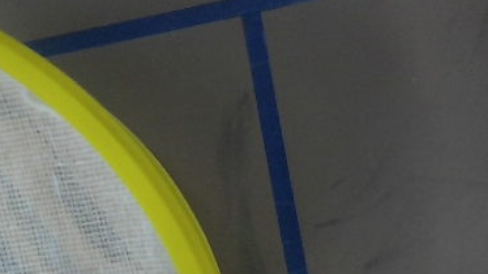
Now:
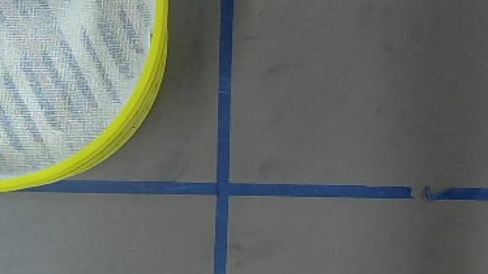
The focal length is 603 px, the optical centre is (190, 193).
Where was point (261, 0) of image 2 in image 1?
[332, 166]
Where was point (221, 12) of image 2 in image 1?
[274, 196]
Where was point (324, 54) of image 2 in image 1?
[449, 224]
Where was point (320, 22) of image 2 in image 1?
[431, 178]
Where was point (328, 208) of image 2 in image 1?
out of view
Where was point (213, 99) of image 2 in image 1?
out of view
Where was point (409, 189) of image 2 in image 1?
out of view
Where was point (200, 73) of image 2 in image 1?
out of view
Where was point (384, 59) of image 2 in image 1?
out of view
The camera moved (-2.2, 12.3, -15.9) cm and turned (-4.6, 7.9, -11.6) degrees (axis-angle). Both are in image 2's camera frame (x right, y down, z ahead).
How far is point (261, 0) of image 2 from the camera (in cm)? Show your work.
Match in image 1: (332, 166)
Lens distortion: small
Corrected for the turn = (332, 166) rotated by (4.6, -7.9, 11.6) degrees = (255, 139)
Disparity in y = 139 - 0 = 139 px
Pixels from centre = 139 - 193 = -54 px
Depth = (focal length × move down - pixels from centre × move ahead) / disparity = (603 × 12.3 - (-54) × (-15.9)) / 139 = (7416.9 - 858.6) / 139 = 6558.3 / 139 = 47.2 cm
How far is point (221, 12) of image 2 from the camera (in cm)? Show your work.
Match in image 1: (274, 196)
Lens distortion: small
Corrected for the turn = (274, 196) rotated by (4.6, -7.9, 11.6) degrees = (193, 156)
Disparity in y = 156 - 12 = 144 px
Pixels from centre = 156 - 193 = -37 px
Depth = (focal length × move down - pixels from centre × move ahead) / disparity = (603 × 12.3 - (-37) × (-15.9)) / 144 = (7416.9 - 588.3) / 144 = 6828.6 / 144 = 47.4 cm
